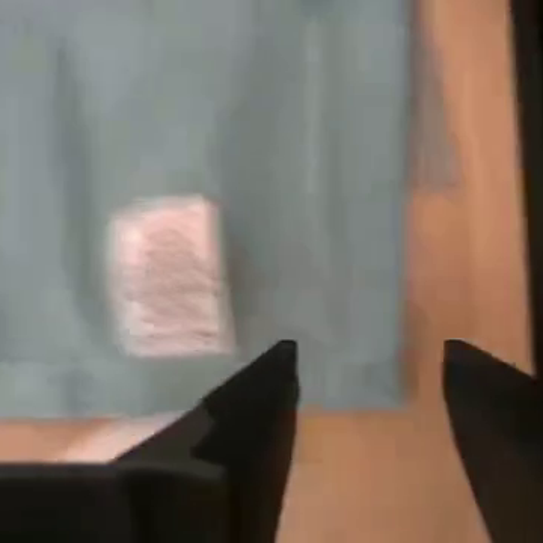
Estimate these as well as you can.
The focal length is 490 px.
Would a 20 mm advance of the TCP along its approach vector fall short of the teal cloth at (39, 112)? -> yes
How much should the hand move up or down, in its own frame, to line up with the teal cloth at (39, 112)? (Unit: mm) Digits only. Count down as positive. -> -52
to reach the teal cloth at (39, 112) do the jaws go right? -> no
